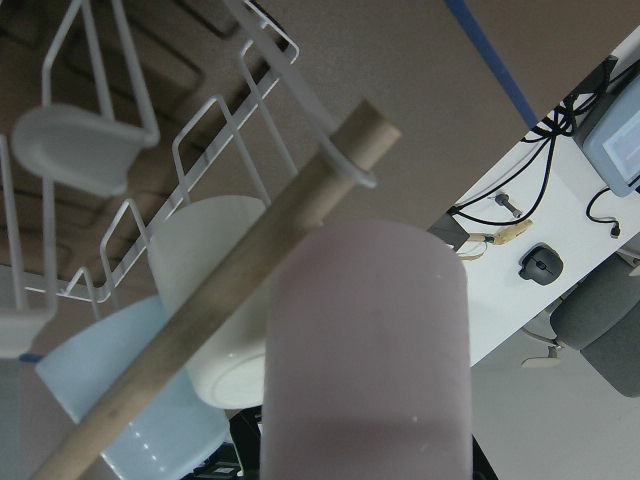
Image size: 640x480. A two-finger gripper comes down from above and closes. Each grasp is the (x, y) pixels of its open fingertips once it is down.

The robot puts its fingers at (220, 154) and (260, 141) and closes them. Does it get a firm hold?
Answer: No

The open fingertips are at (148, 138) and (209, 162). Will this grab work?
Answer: Yes

